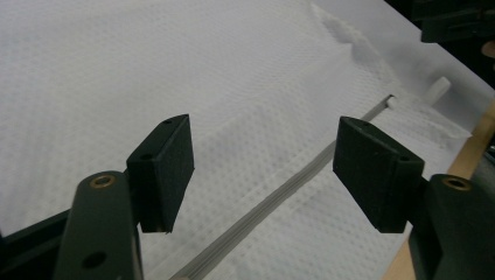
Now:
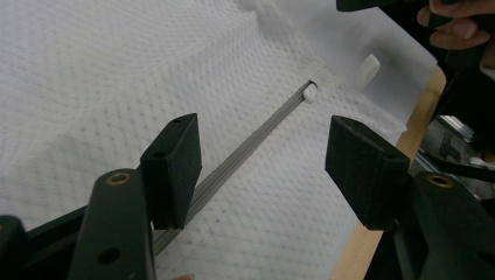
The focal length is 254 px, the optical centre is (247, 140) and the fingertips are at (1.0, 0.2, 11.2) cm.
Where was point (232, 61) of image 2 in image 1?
[332, 79]
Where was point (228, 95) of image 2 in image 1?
[329, 103]
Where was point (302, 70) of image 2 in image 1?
[385, 87]
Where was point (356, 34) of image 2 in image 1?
[425, 64]
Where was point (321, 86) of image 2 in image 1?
[399, 99]
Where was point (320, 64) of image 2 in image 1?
[398, 84]
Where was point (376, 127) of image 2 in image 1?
[444, 133]
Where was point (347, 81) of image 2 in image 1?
[419, 97]
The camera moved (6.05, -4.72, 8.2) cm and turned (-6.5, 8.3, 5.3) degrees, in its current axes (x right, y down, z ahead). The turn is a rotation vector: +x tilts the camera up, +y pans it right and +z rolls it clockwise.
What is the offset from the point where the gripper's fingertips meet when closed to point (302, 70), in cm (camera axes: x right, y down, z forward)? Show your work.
In image 1: (385, 87)
Lens distortion: small
With the camera's turn undone = (385, 87) rotated by (6.5, -8.3, -5.3) degrees = (338, 50)
Shift in x = 338 - 302 = 36 px
Pixels from centre = 338 - 247 = 91 px
Depth = (focal length * move right - pixels from centre * move ahead) / shift = (254 * 6.05 - 91 * 8.2) / 36 = (1536.7 - 746.2) / 36 = 790.5 / 36 = 22.0 cm
Right of the camera = (x - centre x) * depth / focal length = (302 - 247) * 22.0 / 254 = 4.8 cm
Down from the camera = (y - centre y) * depth / focal length = (70 - 140) * 22.0 / 254 = -6.1 cm
From the fingertips = (right, down, depth) - fingertips = (4.8, -6.1, 22.0) - (1.0, 0.2, 11.2) = (3.8, -6.3, 10.8) cm
Is that point where the fingertips would close? no
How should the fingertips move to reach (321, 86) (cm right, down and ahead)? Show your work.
In image 1: (399, 99)
Lens distortion: small
With the camera's turn undone = (399, 99) rotated by (6.5, -8.3, -5.3) degrees = (351, 61)
Shift in x = 351 - 321 = 30 px
Pixels from centre = 351 - 247 = 104 px
Depth = (focal length * move right - pixels from centre * move ahead) / shift = (254 * 6.05 - 104 * 8.2) / 30 = (1536.7 - 852.8) / 30 = 683.9 / 30 = 22.8 cm
Right of the camera = (x - centre x) * depth / focal length = (321 - 247) * 22.8 / 254 = 6.6 cm
Down from the camera = (y - centre y) * depth / focal length = (86 - 140) * 22.8 / 254 = -4.8 cm
From the fingertips = (right, down, depth) - fingertips = (6.6, -4.8, 22.8) - (1.0, 0.2, 11.2) = (5.6, -5.0, 11.6) cm
Is that point where the fingertips would close? no
